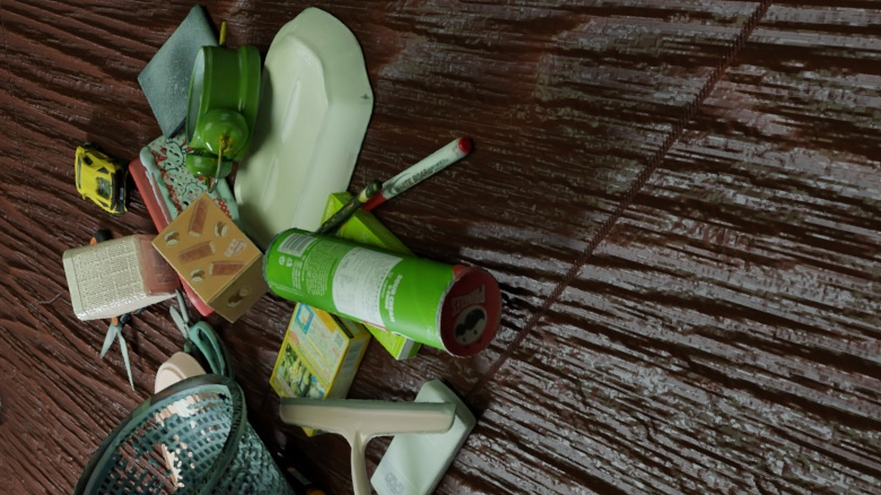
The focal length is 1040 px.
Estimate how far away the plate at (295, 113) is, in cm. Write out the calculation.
Edge pixels: (323, 9), (263, 246)
Real span ≈ 24.3 cm
Apparent span = √((323 − 263)² + (246 − 9)²) = 244 px
Depth = focal length × real span / apparent span = 1040 × 24.3 / 244 = 103.6 cm
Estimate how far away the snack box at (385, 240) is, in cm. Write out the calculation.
Edge pixels: (348, 191), (411, 358)
Real span ≈ 16.6 cm
Apparent span = √((411 − 348)² + (358 − 191)²) = 178 px
Depth = focal length × real span / apparent span = 1040 × 16.6 / 178 = 97.0 cm
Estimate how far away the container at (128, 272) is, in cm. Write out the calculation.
Edge pixels: (70, 297), (176, 272)
Real span ≈ 13.5 cm
Apparent span = √((176 − 70)² + (297 − 272)²) = 109 px
Depth = focal length × real span / apparent span = 1040 × 13.5 / 109 = 128.8 cm
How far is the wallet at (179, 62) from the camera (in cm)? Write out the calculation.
Edge pixels: (203, 7), (156, 121)
Real span ≈ 13.7 cm
Apparent span = √((203 − 156)² + (121 − 7)²) = 123 px
Depth = focal length × real span / apparent span = 1040 × 13.7 / 123 = 115.8 cm
